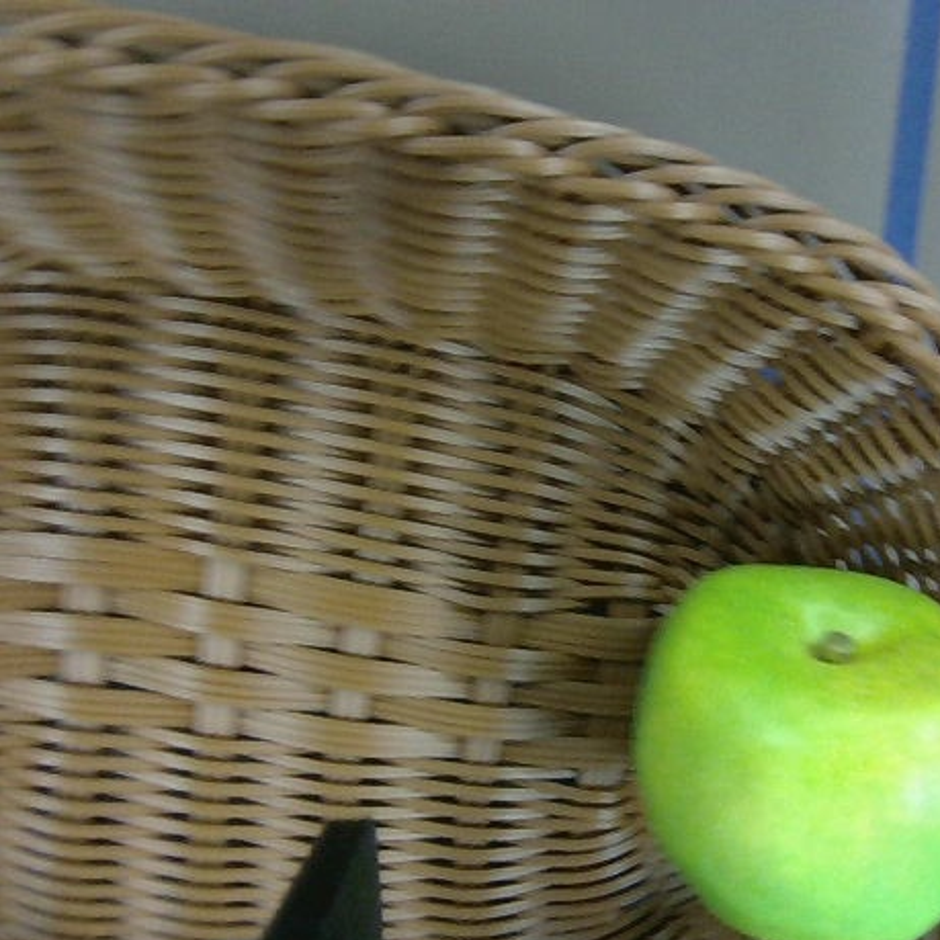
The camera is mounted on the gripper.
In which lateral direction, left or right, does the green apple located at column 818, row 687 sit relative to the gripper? Right.
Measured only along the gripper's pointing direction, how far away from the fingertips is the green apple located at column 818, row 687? 3.6cm.
